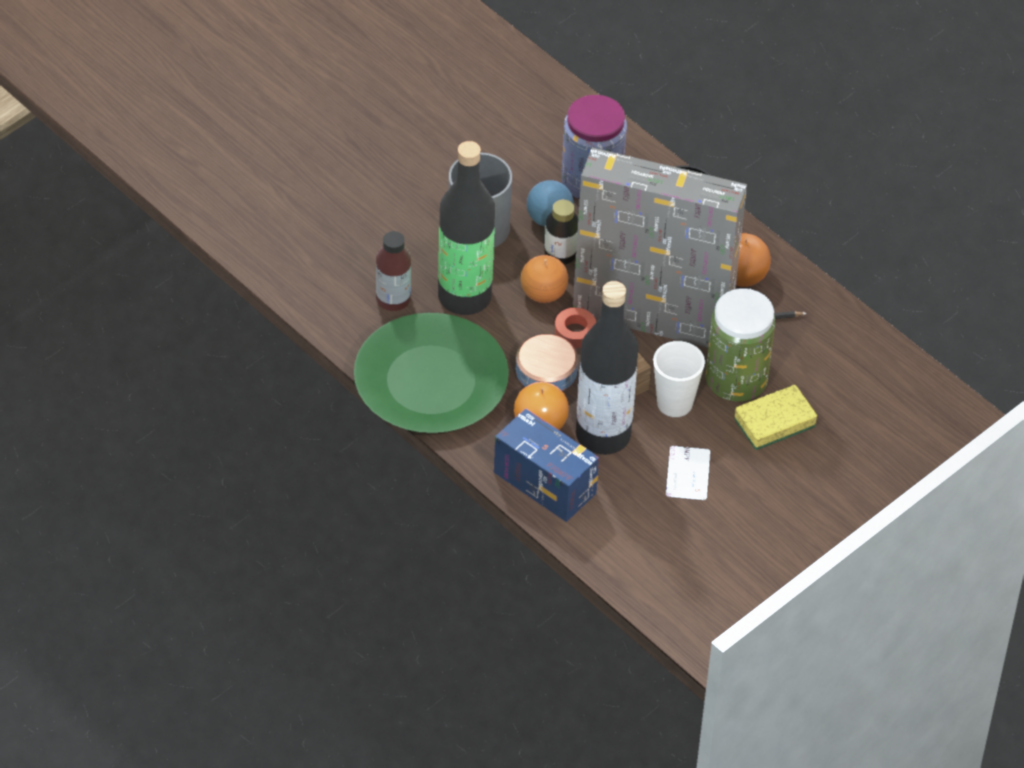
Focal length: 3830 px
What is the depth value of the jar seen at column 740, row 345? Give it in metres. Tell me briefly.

Estimated at 5.18 m.

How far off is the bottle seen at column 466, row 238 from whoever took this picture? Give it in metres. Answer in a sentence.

I'd estimate 5.23 m.

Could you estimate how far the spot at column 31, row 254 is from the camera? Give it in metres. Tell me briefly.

Estimated at 6.50 m.

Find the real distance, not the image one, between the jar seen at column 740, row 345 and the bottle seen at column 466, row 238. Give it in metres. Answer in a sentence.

The distance is about 0.40 m.

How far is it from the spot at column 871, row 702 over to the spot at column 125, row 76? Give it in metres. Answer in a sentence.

It comes to 1.42 m.

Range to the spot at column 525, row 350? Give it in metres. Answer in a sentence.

It's about 5.28 m away.

